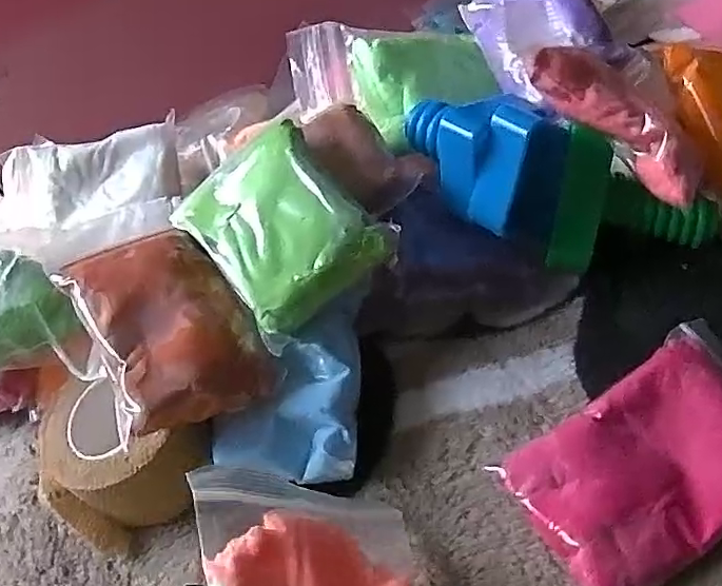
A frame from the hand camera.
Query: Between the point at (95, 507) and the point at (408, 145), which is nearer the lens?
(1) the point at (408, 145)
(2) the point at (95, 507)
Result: (2)
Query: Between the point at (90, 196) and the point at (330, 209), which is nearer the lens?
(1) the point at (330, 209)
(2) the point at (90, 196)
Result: (1)
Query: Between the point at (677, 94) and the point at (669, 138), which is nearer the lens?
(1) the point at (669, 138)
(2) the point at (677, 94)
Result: (1)
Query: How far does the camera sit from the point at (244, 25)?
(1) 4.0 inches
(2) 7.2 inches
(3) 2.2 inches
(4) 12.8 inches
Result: (4)
